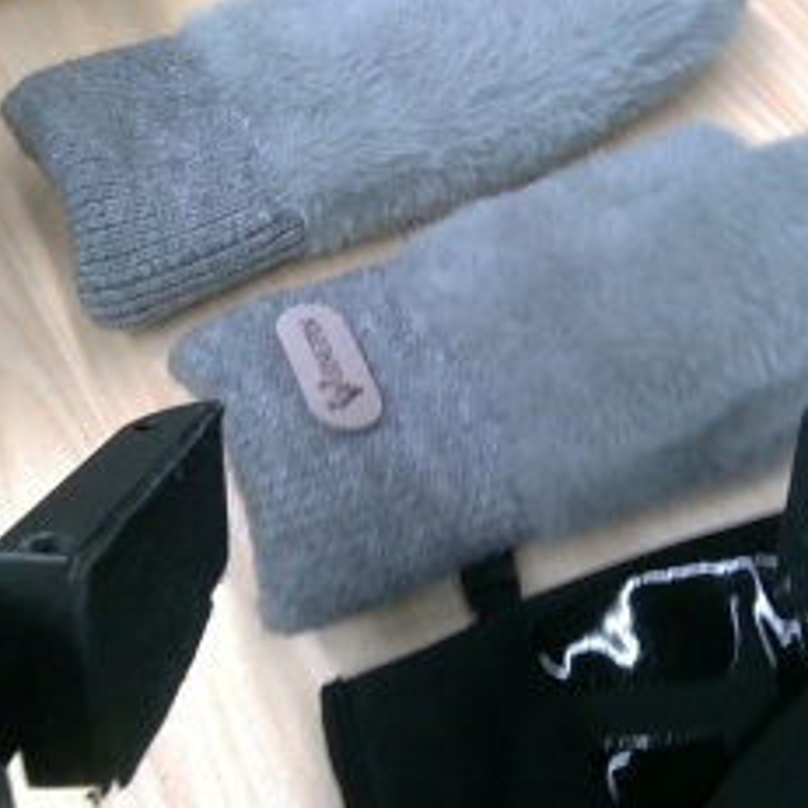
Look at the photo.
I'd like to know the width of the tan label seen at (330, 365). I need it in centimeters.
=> The physical width of the tan label seen at (330, 365) comes out to 1.6 cm.
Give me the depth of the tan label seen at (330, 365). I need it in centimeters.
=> Measured from the camera, the tan label seen at (330, 365) is 16.9 cm away.
